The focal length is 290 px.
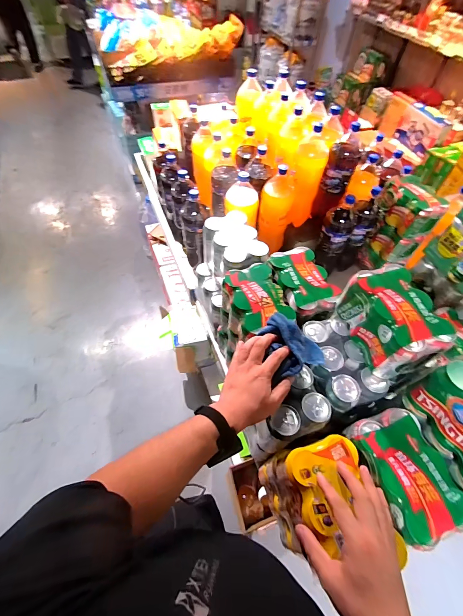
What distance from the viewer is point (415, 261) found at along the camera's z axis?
3.667 feet

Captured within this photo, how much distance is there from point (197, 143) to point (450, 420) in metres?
1.179

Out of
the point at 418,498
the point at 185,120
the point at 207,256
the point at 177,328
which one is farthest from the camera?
the point at 177,328

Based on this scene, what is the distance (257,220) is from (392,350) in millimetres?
709

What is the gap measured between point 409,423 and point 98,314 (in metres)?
2.289

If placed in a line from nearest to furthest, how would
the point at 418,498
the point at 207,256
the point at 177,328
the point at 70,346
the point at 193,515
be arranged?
the point at 418,498 < the point at 193,515 < the point at 207,256 < the point at 177,328 < the point at 70,346

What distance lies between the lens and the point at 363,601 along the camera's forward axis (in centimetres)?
35.0

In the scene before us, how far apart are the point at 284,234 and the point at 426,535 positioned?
950 millimetres

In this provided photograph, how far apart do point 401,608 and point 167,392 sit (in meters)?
1.546

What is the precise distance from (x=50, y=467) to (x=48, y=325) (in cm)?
105.5

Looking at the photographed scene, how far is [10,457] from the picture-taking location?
1.590 m

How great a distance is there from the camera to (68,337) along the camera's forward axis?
2166 mm

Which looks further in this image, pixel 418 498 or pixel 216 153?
pixel 216 153

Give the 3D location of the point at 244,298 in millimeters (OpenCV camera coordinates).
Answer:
(29, -22, 676)

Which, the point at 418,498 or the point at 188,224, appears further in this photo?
the point at 188,224

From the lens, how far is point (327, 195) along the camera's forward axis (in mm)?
1099

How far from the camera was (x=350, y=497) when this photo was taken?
17.85 inches

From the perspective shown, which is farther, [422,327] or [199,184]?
[199,184]

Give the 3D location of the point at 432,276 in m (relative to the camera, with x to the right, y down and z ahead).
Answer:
(0.742, -0.118, 1.079)

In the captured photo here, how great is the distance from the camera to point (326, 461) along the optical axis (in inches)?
19.36

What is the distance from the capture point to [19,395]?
173.6 centimetres

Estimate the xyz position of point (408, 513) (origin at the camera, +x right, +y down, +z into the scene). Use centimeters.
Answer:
(27.9, 32.4, 46.0)

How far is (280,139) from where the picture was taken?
1014mm
